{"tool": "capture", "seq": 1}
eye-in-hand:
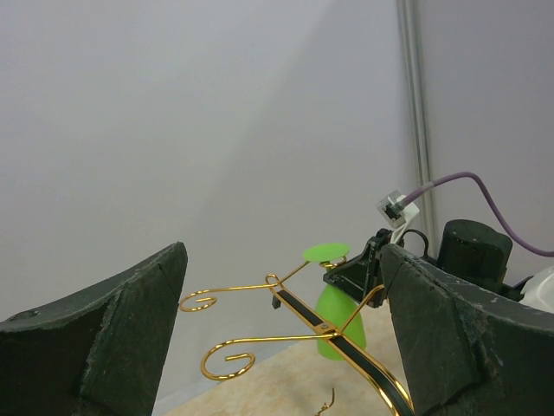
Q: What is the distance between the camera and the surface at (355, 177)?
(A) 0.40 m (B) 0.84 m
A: (B) 0.84 m
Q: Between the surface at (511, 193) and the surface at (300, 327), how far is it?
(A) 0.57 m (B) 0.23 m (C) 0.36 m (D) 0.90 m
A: (A) 0.57 m
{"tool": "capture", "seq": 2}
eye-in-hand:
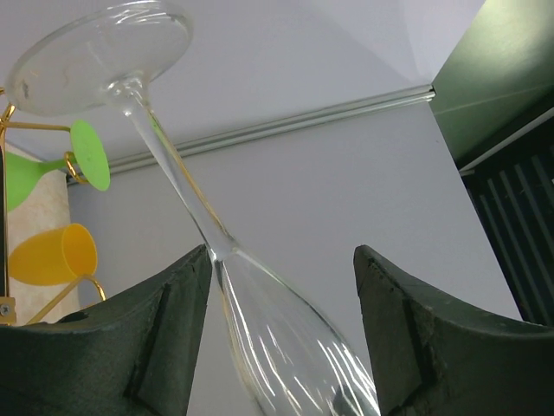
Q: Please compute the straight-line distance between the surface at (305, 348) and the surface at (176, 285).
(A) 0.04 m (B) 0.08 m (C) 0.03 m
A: (B) 0.08 m
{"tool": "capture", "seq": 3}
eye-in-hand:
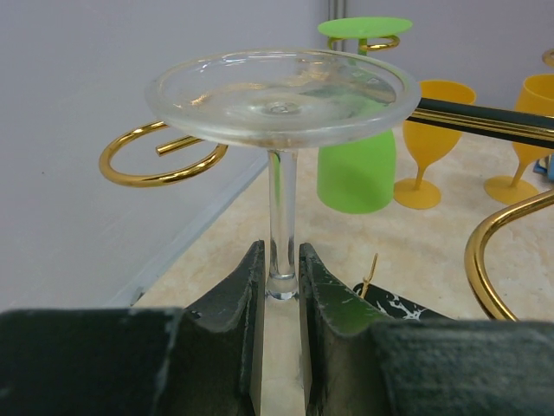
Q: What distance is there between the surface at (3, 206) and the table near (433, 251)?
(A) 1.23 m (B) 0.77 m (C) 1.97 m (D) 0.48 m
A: (D) 0.48 m
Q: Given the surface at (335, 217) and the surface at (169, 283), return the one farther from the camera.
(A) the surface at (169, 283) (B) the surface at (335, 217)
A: (B) the surface at (335, 217)
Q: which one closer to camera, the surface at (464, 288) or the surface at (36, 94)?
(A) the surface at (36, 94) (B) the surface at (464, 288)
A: (A) the surface at (36, 94)
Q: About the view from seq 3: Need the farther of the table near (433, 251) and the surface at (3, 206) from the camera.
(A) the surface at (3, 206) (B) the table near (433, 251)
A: (B) the table near (433, 251)
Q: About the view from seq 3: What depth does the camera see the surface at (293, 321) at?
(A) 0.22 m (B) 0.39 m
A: (B) 0.39 m
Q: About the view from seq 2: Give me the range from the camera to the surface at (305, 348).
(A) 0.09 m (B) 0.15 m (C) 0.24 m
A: (B) 0.15 m
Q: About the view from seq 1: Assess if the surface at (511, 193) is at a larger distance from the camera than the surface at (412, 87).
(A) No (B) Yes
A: (A) No
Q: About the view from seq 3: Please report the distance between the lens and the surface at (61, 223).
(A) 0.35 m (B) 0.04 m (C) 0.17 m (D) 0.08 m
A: (A) 0.35 m
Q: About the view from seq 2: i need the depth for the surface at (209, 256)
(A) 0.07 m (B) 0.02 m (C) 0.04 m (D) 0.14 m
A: (D) 0.14 m
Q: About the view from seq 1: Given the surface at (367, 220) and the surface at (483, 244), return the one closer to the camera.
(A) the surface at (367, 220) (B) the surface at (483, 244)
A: (B) the surface at (483, 244)
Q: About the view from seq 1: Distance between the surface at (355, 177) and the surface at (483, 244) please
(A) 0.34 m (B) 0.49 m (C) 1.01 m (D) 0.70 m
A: (B) 0.49 m
